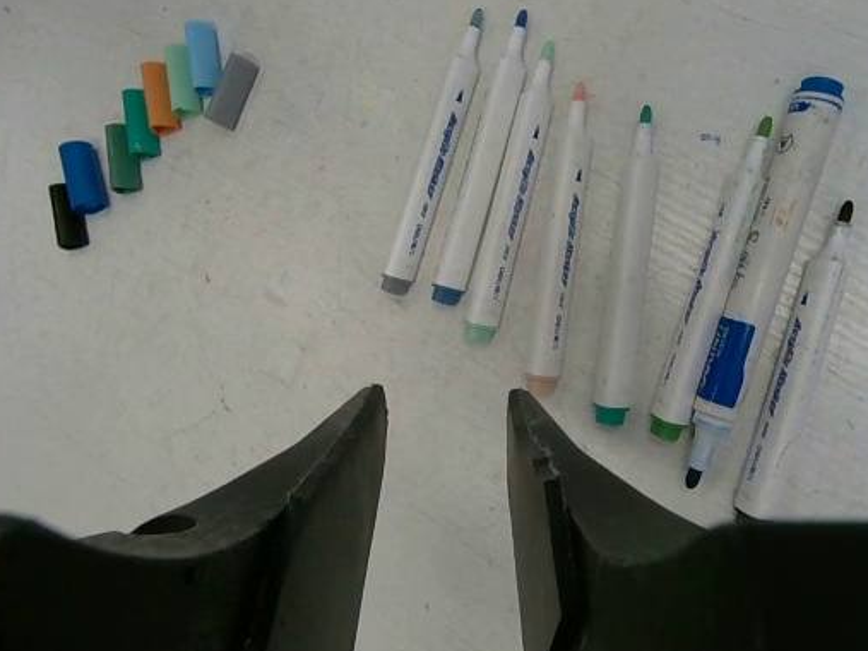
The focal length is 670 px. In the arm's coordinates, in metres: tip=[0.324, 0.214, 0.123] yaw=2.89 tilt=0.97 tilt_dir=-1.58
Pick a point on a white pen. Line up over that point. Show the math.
White pen: pixel (459, 88)
Where the gripper would land: (547, 386)
Gap right in the image ≈ -0.032 m
Gap up in the image ≈ 0.112 m
Image right, in the arm's axes = (cos(yaw), sin(yaw)) = (cos(2.89), sin(2.89)) = (-0.969, 0.249)
Image up, in the arm's axes = (-sin(yaw), cos(yaw)) = (-0.249, -0.969)
Move = gap right * image right + gap up * image up = -0.032 * (-0.969, 0.249) + 0.112 * (-0.249, -0.969) = (0.003, -0.116) m
Target = tip + move = (0.324, 0.214) + (0.003, -0.116) = (0.327, 0.098) m
Distance to move = sqrt(0.003^2 + (-0.116)^2) = 0.116 m
Lined up before moving (within 0.02 m)? 0.116 >= 0.02, so no
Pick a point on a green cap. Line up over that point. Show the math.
Green cap: pixel (665, 430)
Where the gripper would land: (547, 386)
Gap right in the image ≈ 0.042 m
Gap up in the image ≈ -0.014 m
Image right, in the arm's axes = (cos(yaw), sin(yaw)) = (cos(2.89), sin(2.89)) = (-0.969, 0.249)
Image up, in the arm's axes = (-sin(yaw), cos(yaw)) = (-0.249, -0.969)
Move = gap right * image right + gap up * image up = 0.042 * (-0.969, 0.249) + (-0.014) * (-0.249, -0.969) = (-0.037, 0.024) m
Target = tip + move = (0.324, 0.214) + (-0.037, 0.024) = (0.287, 0.238) m
Distance to move = sqrt((-0.037)^2 + 0.024^2) = 0.044 m
Lined up before moving (within 0.02 m)? 0.044 >= 0.02, so no
